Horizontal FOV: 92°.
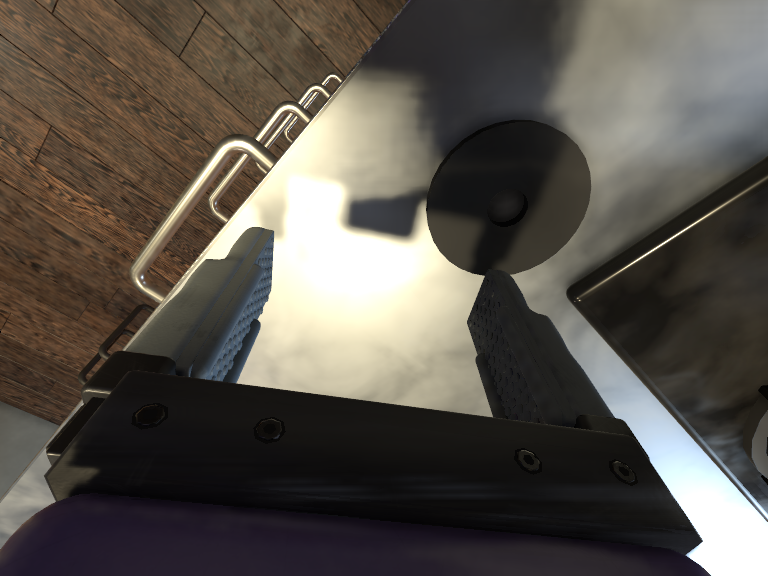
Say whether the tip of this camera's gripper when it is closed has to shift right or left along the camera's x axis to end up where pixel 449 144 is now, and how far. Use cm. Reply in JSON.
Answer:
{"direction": "right", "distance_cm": 2.9}

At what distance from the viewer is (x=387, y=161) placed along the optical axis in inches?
5.96

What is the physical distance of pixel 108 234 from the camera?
1099mm

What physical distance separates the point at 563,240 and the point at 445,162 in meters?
0.065

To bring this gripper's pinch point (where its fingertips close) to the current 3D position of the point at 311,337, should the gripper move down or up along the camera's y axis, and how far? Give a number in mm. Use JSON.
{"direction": "down", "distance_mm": 31}

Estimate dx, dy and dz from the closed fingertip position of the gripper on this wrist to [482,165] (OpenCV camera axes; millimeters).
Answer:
(42, -45, -6)

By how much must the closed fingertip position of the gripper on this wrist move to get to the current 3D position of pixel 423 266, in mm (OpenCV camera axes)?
(22, -7, 25)

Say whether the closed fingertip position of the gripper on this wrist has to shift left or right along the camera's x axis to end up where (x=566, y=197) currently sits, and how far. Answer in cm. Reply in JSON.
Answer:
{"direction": "right", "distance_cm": 7.9}

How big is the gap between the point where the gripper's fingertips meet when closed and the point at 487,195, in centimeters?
5.7

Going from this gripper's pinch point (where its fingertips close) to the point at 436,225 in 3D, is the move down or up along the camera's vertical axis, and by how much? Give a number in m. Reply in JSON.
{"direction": "up", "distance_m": 0.024}

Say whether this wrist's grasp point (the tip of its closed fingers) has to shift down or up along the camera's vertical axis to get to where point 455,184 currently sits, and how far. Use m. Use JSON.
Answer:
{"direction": "up", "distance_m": 0.039}

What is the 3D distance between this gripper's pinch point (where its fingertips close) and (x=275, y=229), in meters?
0.054

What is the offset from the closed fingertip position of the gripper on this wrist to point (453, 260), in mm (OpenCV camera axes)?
(35, -9, 18)

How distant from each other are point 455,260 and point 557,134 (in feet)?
0.210

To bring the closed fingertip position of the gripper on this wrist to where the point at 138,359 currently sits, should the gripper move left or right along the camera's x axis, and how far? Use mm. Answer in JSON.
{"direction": "left", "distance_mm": 47}

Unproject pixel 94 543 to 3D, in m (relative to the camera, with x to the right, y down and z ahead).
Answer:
(-0.032, 0.028, 0.041)

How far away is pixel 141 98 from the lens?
2.950 feet

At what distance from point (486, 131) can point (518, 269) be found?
65 millimetres

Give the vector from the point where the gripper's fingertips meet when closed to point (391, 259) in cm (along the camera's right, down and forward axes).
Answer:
(0.6, -1.0, 2.3)

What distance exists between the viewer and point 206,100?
0.902 m
